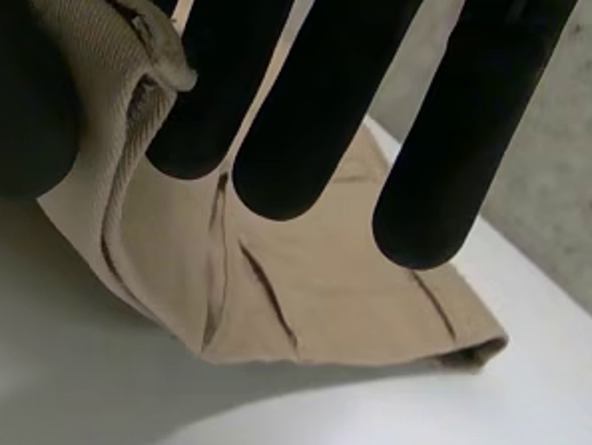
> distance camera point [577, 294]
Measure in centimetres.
64.2 cm.
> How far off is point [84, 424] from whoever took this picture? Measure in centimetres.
21.9 cm.
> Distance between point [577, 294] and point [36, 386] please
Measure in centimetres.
51.3 cm.
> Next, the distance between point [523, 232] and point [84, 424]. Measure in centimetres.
50.2 cm.
